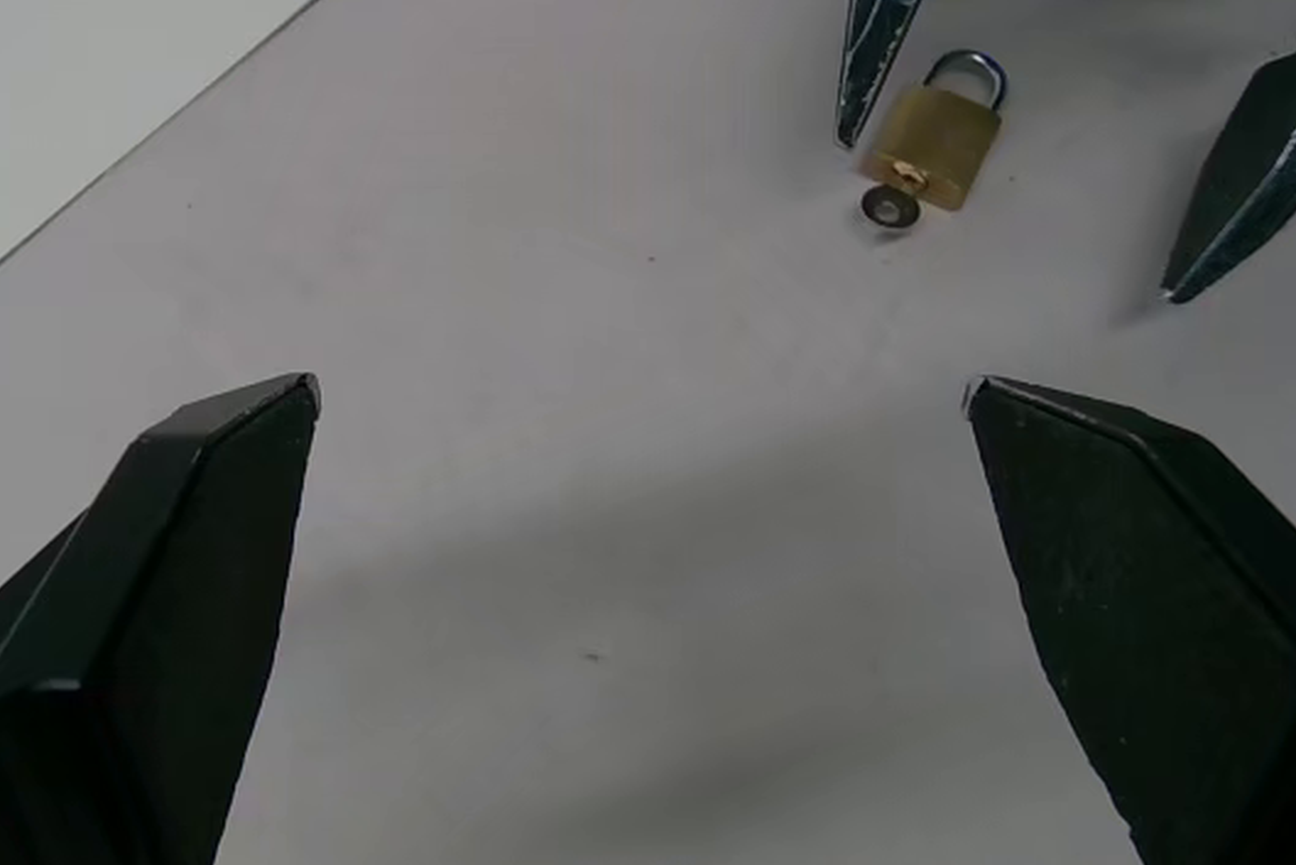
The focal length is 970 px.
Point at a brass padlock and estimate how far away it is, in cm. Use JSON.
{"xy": [937, 135], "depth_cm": 20.7}
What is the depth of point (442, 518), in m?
0.185
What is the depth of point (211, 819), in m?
0.072
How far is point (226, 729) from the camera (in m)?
0.074
